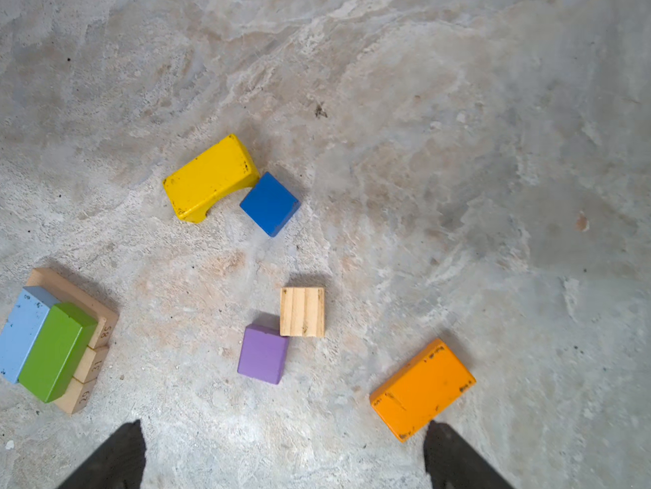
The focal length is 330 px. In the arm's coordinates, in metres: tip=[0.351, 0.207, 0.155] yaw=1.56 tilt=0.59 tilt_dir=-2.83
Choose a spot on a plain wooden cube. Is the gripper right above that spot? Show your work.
Plain wooden cube: at (303, 311)
Where the gripper would land: (320, 348)
Offset right in the picture: about -0.010 m
Offset up in the picture: about 0.025 m
Picture right, in the arm's axes = (cos(yaw), sin(yaw)) = (cos(1.56), sin(1.56)) = (0.011, 1.000)
Picture up, in the arm's axes = (-sin(yaw), cos(yaw)) = (-1.000, 0.011)
Move = offset right * picture right + offset up * picture up = -0.010 * (0.011, 1.000) + 0.025 * (-1.000, 0.011) = (-0.025, -0.010) m
New position = tip + move = (0.351, 0.207) + (-0.025, -0.010) = (0.326, 0.197) m
Distance to move = sqrt((-0.025)^2 + (-0.010)^2) = 0.027 m
Lined up (within 0.02 m)? 0.027 >= 0.02, so no
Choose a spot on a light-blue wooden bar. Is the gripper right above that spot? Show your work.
Light-blue wooden bar: at (21, 336)
Where the gripper would land: (320, 348)
Offset right in the picture: about -0.214 m
Offset up in the picture: about 0.008 m
Picture right, in the arm's axes = (cos(yaw), sin(yaw)) = (cos(1.56), sin(1.56)) = (0.011, 1.000)
Picture up, in the arm's axes = (-sin(yaw), cos(yaw)) = (-1.000, 0.011)
Move = offset right * picture right + offset up * picture up = -0.214 * (0.011, 1.000) + 0.008 * (-1.000, 0.011) = (-0.010, -0.214) m
New position = tip + move = (0.351, 0.207) + (-0.010, -0.214) = (0.341, -0.007) m
Distance to move = sqrt((-0.010)^2 + (-0.214)^2) = 0.214 m
Lined up (within 0.02 m)? 0.214 >= 0.02, so no
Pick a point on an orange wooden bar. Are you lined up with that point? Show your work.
Orange wooden bar: at (422, 388)
Where the gripper would land: (320, 348)
Offset right in the picture: about 0.063 m
Offset up in the picture: about -0.018 m
Picture right, in the arm's axes = (cos(yaw), sin(yaw)) = (cos(1.56), sin(1.56)) = (0.011, 1.000)
Picture up, in the arm's axes = (-sin(yaw), cos(yaw)) = (-1.000, 0.011)
Move = offset right * picture right + offset up * picture up = 0.063 * (0.011, 1.000) + (-0.018) * (-1.000, 0.011) = (0.019, 0.063) m
New position = tip + move = (0.351, 0.207) + (0.019, 0.063) = (0.370, 0.270) m
Distance to move = sqrt(0.019^2 + 0.063^2) = 0.066 m
Lined up (within 0.02 m)? 0.066 >= 0.02, so no
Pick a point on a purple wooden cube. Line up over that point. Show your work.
Purple wooden cube: at (263, 353)
Where the gripper would land: (320, 348)
Offset right in the picture: about -0.037 m
Offset up in the picture: about -0.001 m
Picture right, in the arm's axes = (cos(yaw), sin(yaw)) = (cos(1.56), sin(1.56)) = (0.011, 1.000)
Picture up, in the arm's axes = (-sin(yaw), cos(yaw)) = (-1.000, 0.011)
Move = offset right * picture right + offset up * picture up = -0.037 * (0.011, 1.000) + (-0.001) * (-1.000, 0.011) = (0.001, -0.037) m
New position = tip + move = (0.351, 0.207) + (0.001, -0.037) = (0.352, 0.170) m
Distance to move = sqrt(0.001^2 + (-0.037)^2) = 0.037 m
Lined up to begin with (within 0.02 m)? 0.037 >= 0.02, so no
